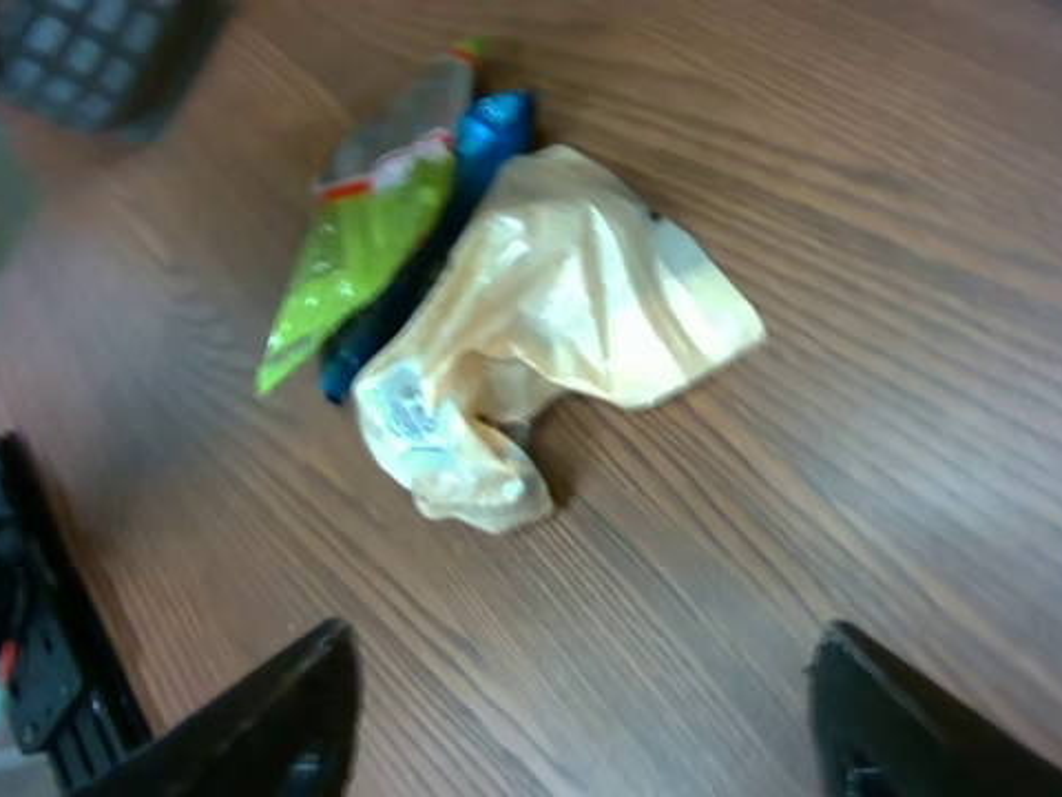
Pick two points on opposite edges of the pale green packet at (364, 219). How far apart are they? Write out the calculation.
Actual span ≈ 21.4 cm
Edge pixels: (257, 385), (477, 45)
Span in the image = √((477 − 257)² + (385 − 45)²) = 405 px
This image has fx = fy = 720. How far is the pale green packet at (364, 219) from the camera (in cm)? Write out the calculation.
Distance = focal length × actual span ÷ span in the image = 720 × 21.4 ÷ 405 = 38.0 cm
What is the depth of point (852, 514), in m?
0.281
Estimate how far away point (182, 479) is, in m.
0.466
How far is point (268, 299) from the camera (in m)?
0.463
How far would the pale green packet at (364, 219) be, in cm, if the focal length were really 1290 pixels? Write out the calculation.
Distance = focal length × actual span ÷ span in the image = 1290 × 21.4 ÷ 405 = 68.2 cm
